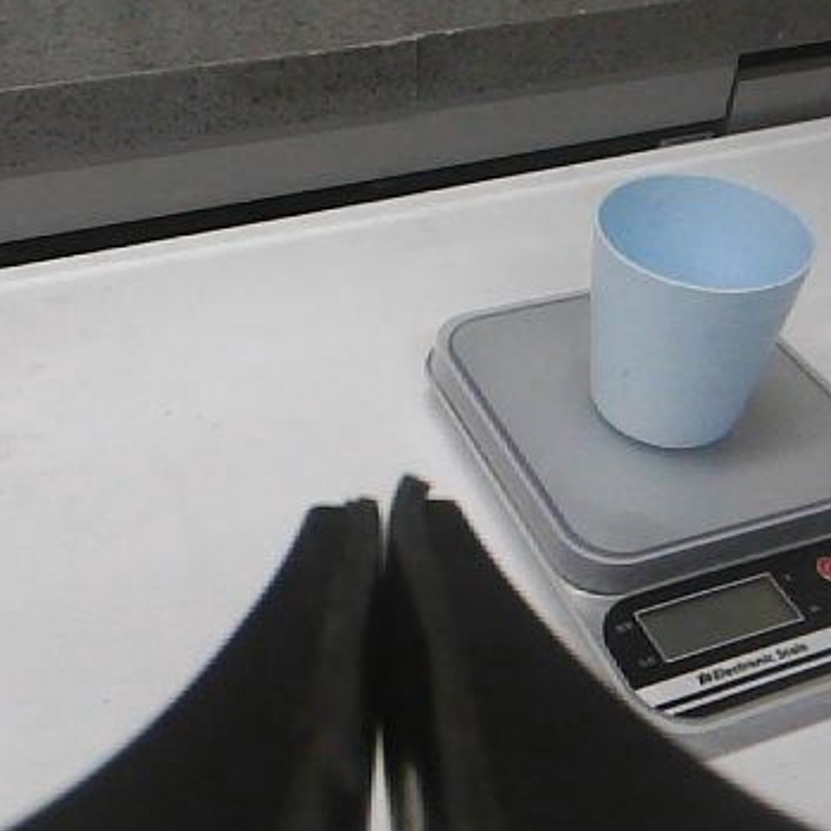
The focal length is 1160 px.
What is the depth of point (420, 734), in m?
0.089
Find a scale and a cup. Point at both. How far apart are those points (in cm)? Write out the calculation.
Scale: pixel (755, 582), depth: about 41.0 cm
Cup: pixel (703, 255), depth: about 44.0 cm
Gap in the image plane: about 11.6 cm
Depth gap = 44.0 - 41.0 = 3.0 cm
Total distance = sqrt(gap in the image plane^2 + depth gap^2) = sqrt(11.6^2 + 3.0^2) = 12.0 cm
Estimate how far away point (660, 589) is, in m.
0.404
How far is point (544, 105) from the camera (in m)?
0.659
